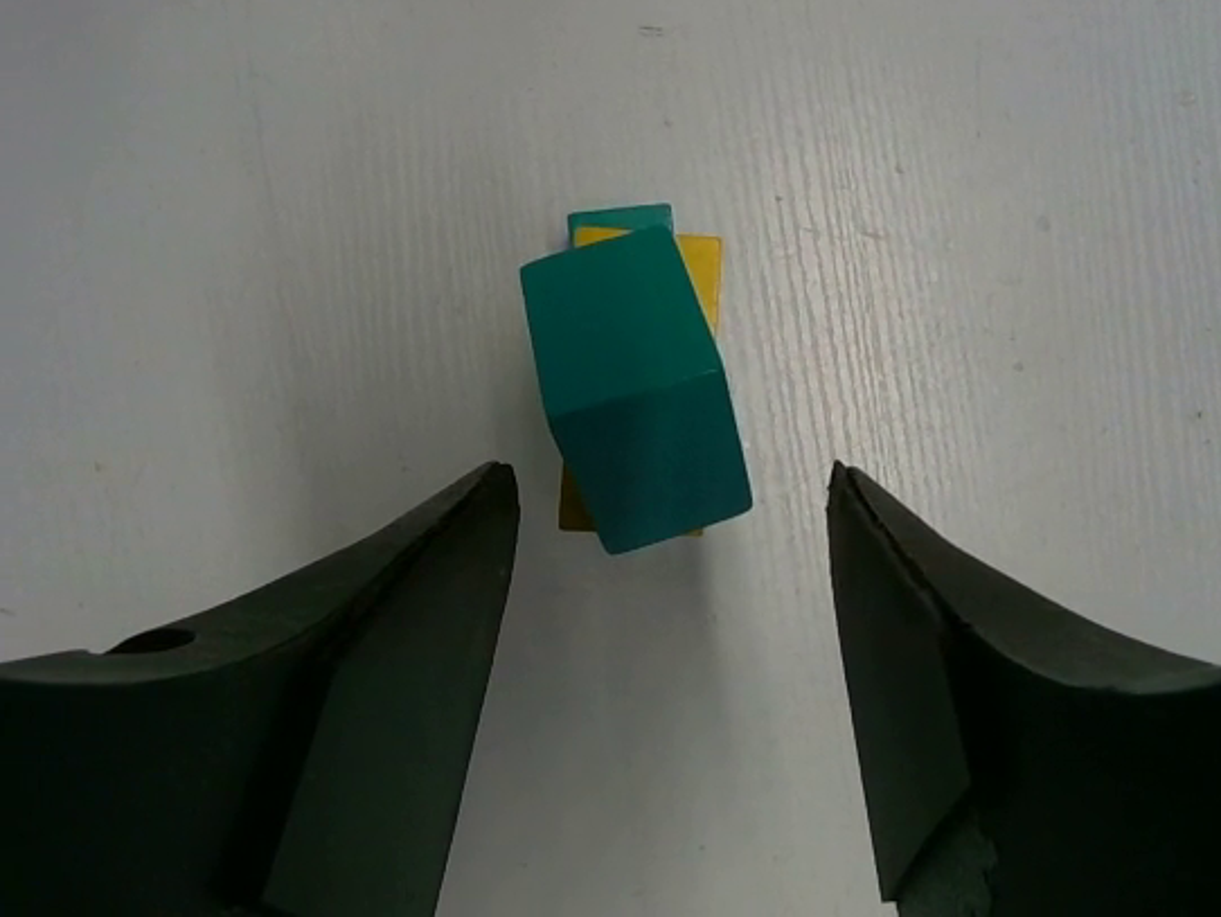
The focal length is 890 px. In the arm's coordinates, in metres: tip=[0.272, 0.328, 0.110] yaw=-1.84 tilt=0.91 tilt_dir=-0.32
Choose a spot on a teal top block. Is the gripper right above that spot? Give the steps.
Teal top block: pixel (634, 411)
Where the gripper would land: (670, 487)
Gap right in the image ≈ -0.006 m
Gap up in the image ≈ 0.013 m
Image right, in the arm's axes = (cos(yaw), sin(yaw)) = (cos(-1.84), sin(-1.84)) = (-0.266, -0.964)
Image up, in the arm's axes = (-sin(yaw), cos(yaw)) = (0.964, -0.266)
Move = gap right × image right + gap up × image up = -0.006 × (-0.266, -0.964) + 0.013 × (0.964, -0.266) = (0.014, 0.002) m
Goal = tip + move = (0.272, 0.328) + (0.014, 0.002) = (0.286, 0.330) m
Distance to move = √(0.014² + 0.002²) = 0.014 m
Lined up (within 0.02 m)? 0.014 < 0.02, so yes
